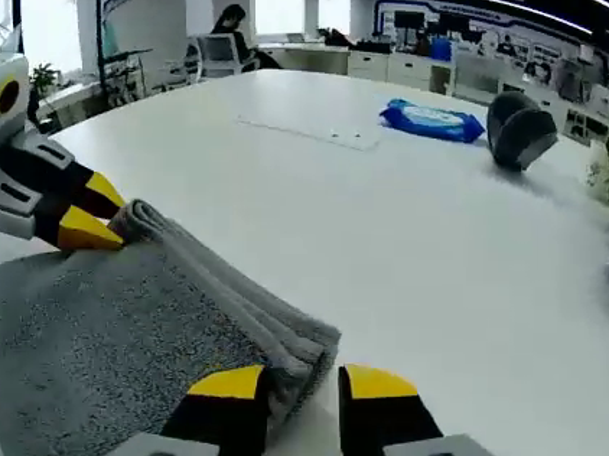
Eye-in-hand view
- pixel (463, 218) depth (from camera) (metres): 0.264
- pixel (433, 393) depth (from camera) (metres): 0.133
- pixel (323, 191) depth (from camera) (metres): 0.298
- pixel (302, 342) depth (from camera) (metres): 0.123
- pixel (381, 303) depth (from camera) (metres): 0.185
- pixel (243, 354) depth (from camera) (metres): 0.122
